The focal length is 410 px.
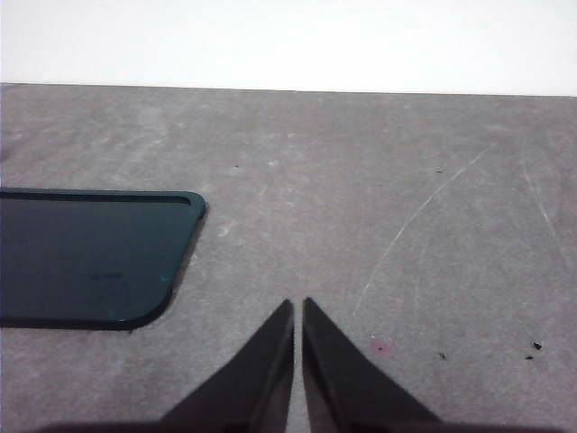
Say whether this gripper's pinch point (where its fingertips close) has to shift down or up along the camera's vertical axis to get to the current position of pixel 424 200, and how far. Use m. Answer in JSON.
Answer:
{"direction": "up", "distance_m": 0.044}

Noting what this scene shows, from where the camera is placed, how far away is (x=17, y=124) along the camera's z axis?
0.55 metres

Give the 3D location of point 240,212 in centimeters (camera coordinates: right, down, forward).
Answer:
(-5.2, -0.3, 37.9)

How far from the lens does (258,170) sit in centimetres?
45.1

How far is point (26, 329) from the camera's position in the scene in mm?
262

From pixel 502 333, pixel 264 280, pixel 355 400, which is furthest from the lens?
pixel 264 280

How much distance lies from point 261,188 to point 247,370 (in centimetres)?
34.2

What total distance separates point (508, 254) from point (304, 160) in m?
0.24

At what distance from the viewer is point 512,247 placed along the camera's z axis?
13.35 inches

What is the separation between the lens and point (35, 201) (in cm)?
38.5

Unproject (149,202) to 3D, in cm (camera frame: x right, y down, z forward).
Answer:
(-13.9, -1.2, 38.7)

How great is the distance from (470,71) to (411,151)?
0.875 feet

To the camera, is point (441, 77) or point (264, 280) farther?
point (441, 77)

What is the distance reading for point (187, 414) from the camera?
2.70 inches

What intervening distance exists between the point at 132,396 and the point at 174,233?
0.15 metres

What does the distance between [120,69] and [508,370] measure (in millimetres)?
694

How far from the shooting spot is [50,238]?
337mm

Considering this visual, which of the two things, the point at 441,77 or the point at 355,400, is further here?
the point at 441,77

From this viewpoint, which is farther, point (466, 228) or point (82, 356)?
point (466, 228)

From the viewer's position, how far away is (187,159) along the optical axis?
1.550 feet

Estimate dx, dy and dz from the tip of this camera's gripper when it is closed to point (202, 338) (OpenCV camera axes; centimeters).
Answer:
(-6.0, 4.8, 13.4)

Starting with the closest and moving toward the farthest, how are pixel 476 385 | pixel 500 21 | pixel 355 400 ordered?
pixel 355 400
pixel 476 385
pixel 500 21

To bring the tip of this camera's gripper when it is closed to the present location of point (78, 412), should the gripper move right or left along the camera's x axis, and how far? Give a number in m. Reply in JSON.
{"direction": "left", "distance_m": 0.116}

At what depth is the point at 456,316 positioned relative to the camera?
0.28 meters

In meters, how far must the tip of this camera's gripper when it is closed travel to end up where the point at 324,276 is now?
0.18

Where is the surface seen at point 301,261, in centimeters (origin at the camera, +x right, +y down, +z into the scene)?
(0.5, 3.6, 32.2)

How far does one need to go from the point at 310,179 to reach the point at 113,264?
0.699 ft
